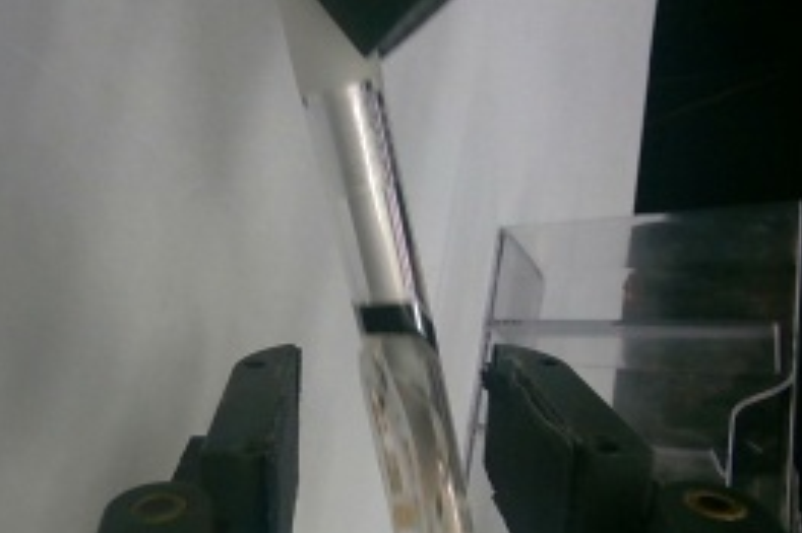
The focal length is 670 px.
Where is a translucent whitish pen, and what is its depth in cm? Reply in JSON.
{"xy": [336, 77], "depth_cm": 8.3}
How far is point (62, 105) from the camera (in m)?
0.110
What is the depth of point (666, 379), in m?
0.215
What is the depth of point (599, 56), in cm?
38.3
